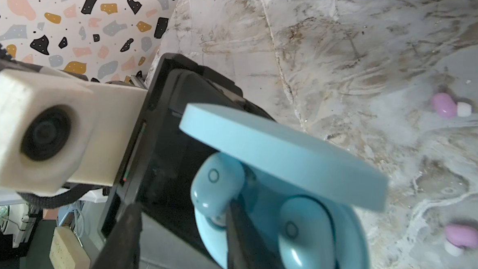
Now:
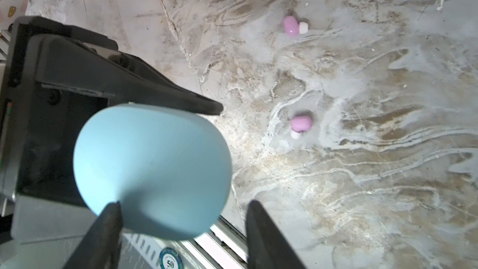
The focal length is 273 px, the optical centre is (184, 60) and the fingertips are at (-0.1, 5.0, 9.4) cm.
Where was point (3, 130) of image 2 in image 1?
[136, 145]
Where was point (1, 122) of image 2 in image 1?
[135, 138]
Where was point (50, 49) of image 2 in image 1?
[185, 83]
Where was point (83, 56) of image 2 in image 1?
[212, 94]
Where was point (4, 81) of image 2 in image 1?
[144, 104]
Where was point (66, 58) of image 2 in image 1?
[197, 93]
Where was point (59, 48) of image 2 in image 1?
[192, 82]
